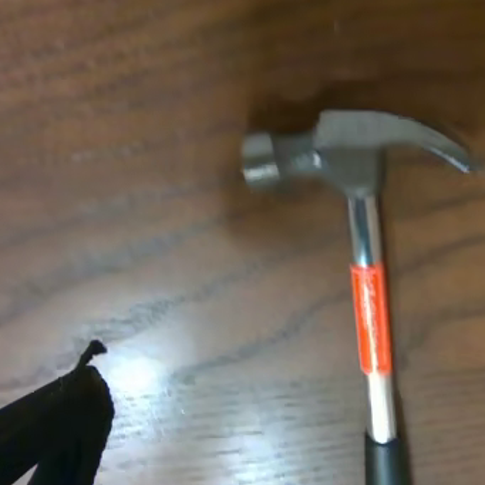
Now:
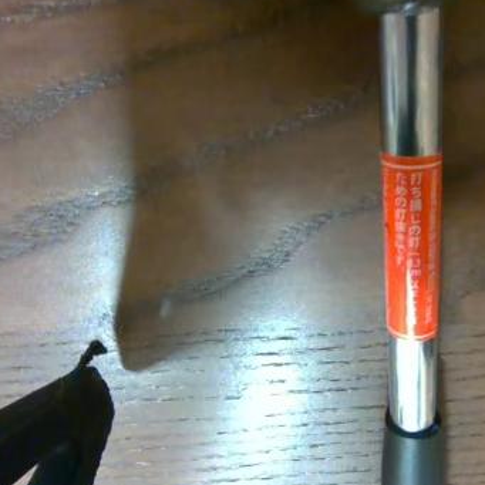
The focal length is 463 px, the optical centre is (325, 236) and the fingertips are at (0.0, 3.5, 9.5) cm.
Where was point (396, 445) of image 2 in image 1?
[372, 452]
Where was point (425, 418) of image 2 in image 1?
[391, 433]
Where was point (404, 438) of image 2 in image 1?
[377, 447]
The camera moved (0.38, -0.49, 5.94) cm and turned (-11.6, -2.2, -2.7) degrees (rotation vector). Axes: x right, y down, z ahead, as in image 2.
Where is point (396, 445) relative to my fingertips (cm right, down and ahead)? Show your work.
Match in image 1: (372, 452)
Lens distortion: small
Corrected for the turn = (372, 452) rotated by (11.6, 2.2, 2.7) degrees = (379, 349)
Disparity in y = 349 - 445 = -96 px
Pixels from centre = 349 - 236 = 113 px
Depth = (focal length · move down - pixels from centre · move ahead) / disparity = (463 · (-0.49) - 113 · 5.94) / (-96) = (-226.87 - 671.22) / (-96) = -898.09 / (-96) = 9.4 cm
Right of the camera = (x - centre x) · depth / focal length = (396 - 325) · 9.4 / 463 = 1.4 cm
Down from the camera = (y - centre y) · depth / focal length = (445 - 236) · 9.4 / 463 = 4.2 cm
From the fingertips = (right, down, depth) - fingertips = (1.4, 4.2, 9.4) - (0.0, 3.5, 9.5) = (1.4, 0.7, -0.1) cm
If I closed now, would that point be between the fingertips? yes
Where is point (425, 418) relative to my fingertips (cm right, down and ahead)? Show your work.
Match in image 1: (391, 433)
Lens distortion: small
Corrected for the turn = (391, 433) rotated by (11.6, 2.2, 2.7) degrees = (398, 334)
Disparity in y = 334 - 418 = -84 px
Pixels from centre = 334 - 236 = 98 px
Depth = (focal length · move down - pixels from centre · move ahead) / disparity = (463 · (-0.49) - 98 · 5.94) / (-84) = (-226.87 - 582.12) / (-84) = -808.99 / (-84) = 9.6 cm
Right of the camera = (x - centre x) · depth / focal length = (425 - 325) · 9.6 / 463 = 2.1 cm
Down from the camera = (y - centre y) · depth / focal length = (418 - 236) · 9.6 / 463 = 3.8 cm
From the fingertips = (right, down, depth) - fingertips = (2.1, 3.8, 9.6) - (0.0, 3.5, 9.5) = (2.1, 0.3, 0.1) cm
If I closed now, would that point be between the fingertips? maybe
